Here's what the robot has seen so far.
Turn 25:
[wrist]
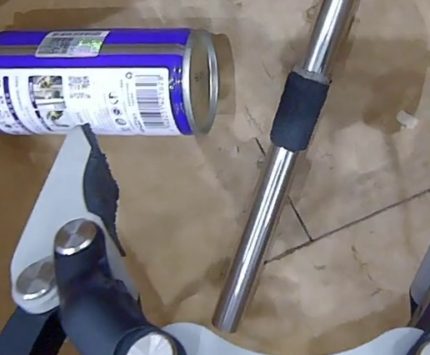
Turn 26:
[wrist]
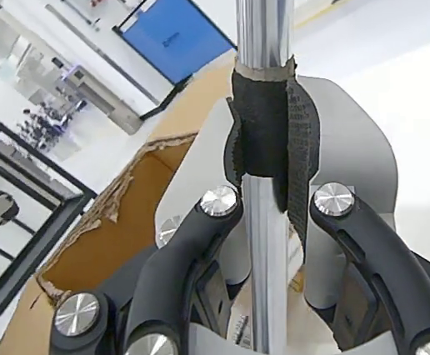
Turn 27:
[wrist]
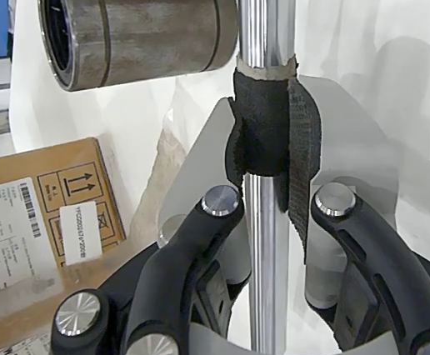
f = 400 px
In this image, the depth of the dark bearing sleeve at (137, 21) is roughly 15.3 cm.
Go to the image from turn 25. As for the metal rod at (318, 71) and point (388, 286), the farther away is point (388, 286).
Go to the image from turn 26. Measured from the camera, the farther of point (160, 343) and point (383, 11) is point (383, 11).
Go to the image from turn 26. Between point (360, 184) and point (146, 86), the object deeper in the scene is point (146, 86).
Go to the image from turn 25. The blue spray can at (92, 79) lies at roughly 16.1 cm from the camera.
